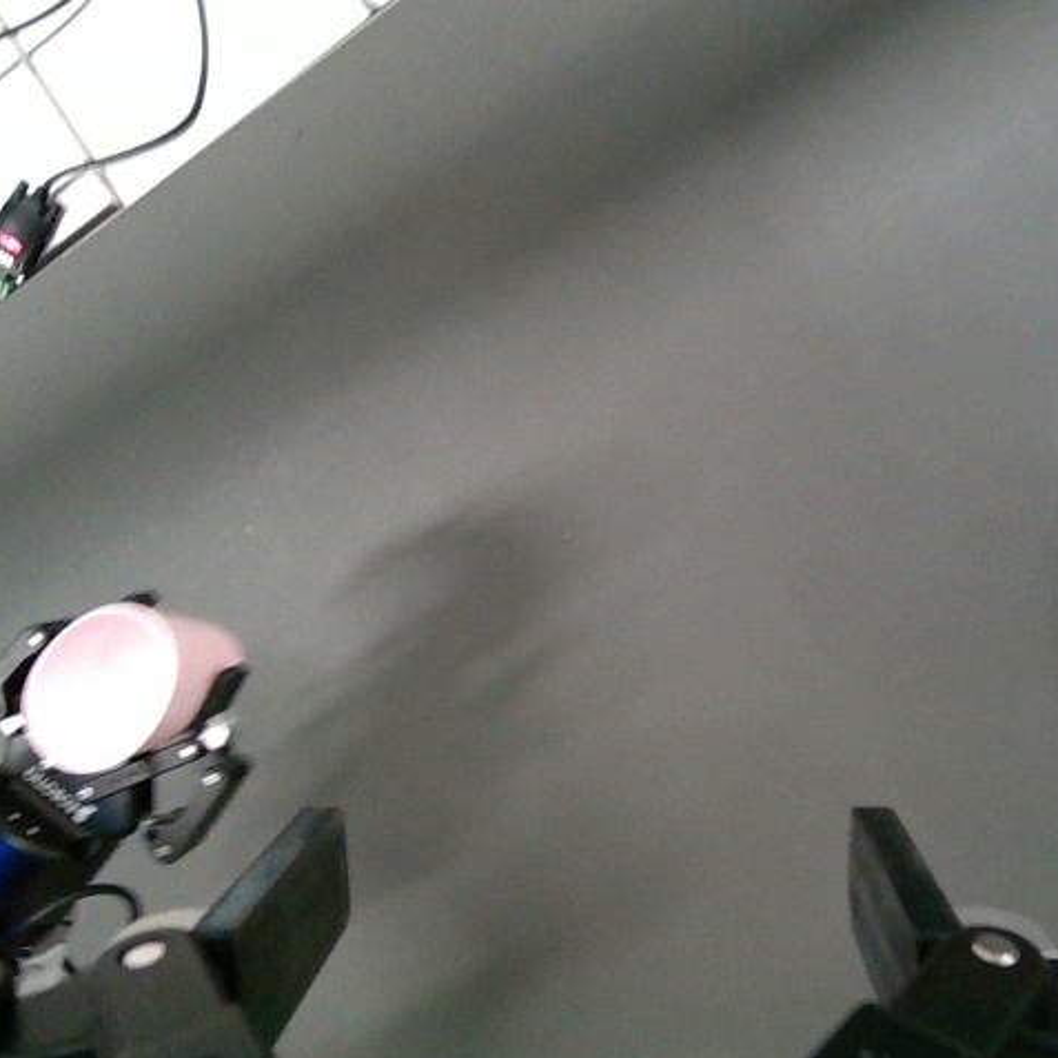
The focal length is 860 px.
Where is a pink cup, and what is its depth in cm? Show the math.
Location: (127, 675)
Edges: (67, 626), (177, 736)
Apparent span = sqrt((177 - 67)**2 + (736 - 626)**2) = 156 px
Real span ~ 7.1 cm
Distance = focal length * real span / apparent span = 860 * 7.1 / 156 = 39.1 cm
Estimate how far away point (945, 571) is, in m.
0.595
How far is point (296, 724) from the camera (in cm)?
67.7
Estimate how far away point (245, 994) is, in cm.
11.4
